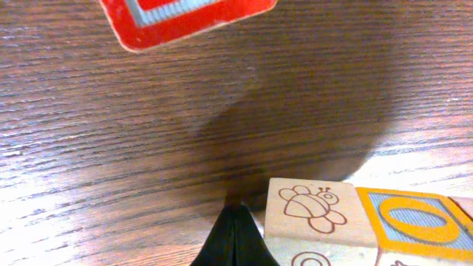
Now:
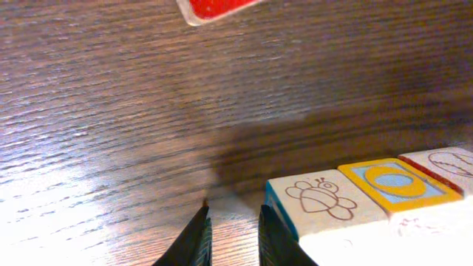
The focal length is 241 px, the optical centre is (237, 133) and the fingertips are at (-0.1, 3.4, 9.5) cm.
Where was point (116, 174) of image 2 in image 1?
[55, 196]
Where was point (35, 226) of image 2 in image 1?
out of view
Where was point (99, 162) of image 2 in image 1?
[34, 184]
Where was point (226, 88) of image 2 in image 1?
[178, 111]
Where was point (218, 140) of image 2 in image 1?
[168, 164]
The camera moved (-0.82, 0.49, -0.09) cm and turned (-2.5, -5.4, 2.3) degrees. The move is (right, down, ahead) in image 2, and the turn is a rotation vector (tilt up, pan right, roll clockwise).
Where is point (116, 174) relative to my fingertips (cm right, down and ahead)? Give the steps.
Same point in image 1: (55, 196)
Lens distortion: small
With the camera's turn undone = (55, 196) rotated by (2.5, 5.4, -2.3) degrees = (92, 188)
Shift in x = 92 - 116 = -24 px
Pixels from centre = 92 - 237 = -145 px
Depth = (focal length · move right - pixels from centre · move ahead) / shift = (241 · (-0.82) - (-145) · (-0.09)) / (-24) = (-197.62 - 13.05) / (-24) = -210.67 / (-24) = 8.8 cm
Right of the camera = (x - centre x) · depth / focal length = (116 - 237) · 8.8 / 241 = -4.4 cm
Down from the camera = (y - centre y) · depth / focal length = (174 - 133) · 8.8 / 241 = 1.5 cm
From the fingertips = (right, down, depth) - fingertips = (-4.4, 1.5, 8.8) - (-0.1, 3.4, 9.5) = (-4.3, -1.9, -0.7) cm
Is that point where the fingertips would close? no
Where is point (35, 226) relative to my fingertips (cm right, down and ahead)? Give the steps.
Same point in image 1: out of view, so can't triangulate
Estimated depth ≈ 8.4 cm
Right of the camera = (x - centre x) · depth / focal length = (35 - 237) · 8.4 / 241 = -7.0 cm
Down from the camera = (y - centre y) · depth / focal length = (226 - 133) · 8.4 / 241 = 3.2 cm
From the fingertips = (right, down, depth) - fingertips = (-7.0, 3.2, 8.4) - (-0.1, 3.4, 9.5) = (-6.9, -0.2, -1.1) cm
Is that point where the fingertips would close? no
